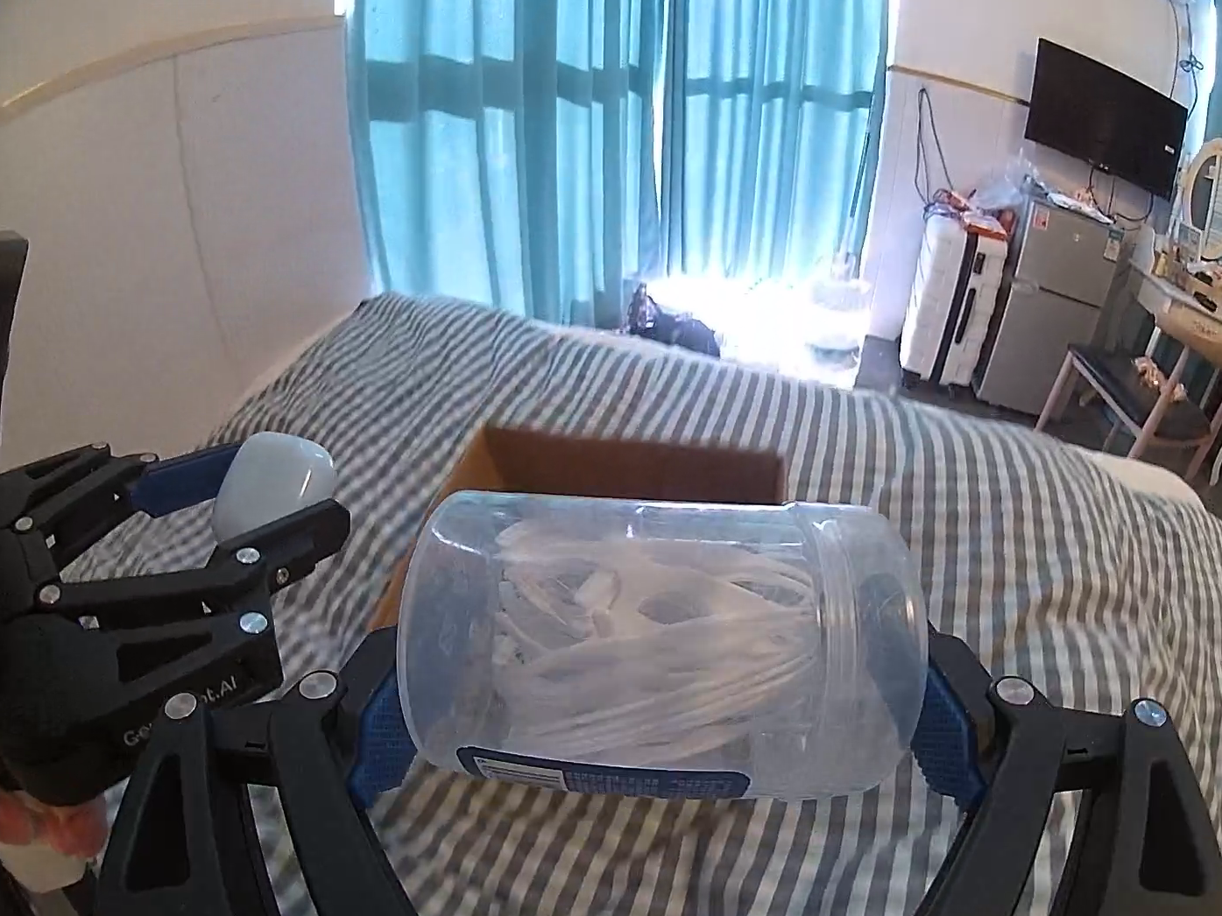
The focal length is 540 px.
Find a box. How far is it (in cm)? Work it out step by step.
Location: (614, 467)
Opposite edges: (451, 471), (783, 459)
Apparent span = √((783 - 451)² + (471 - 459)²) = 332 px
Actual span ≈ 22.0 cm
Distance = focal length × actual span / apparent span = 540 × 22.0 / 332 = 35.8 cm
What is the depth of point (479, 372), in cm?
61.3
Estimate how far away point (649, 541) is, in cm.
8.9
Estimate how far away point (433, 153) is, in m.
1.02
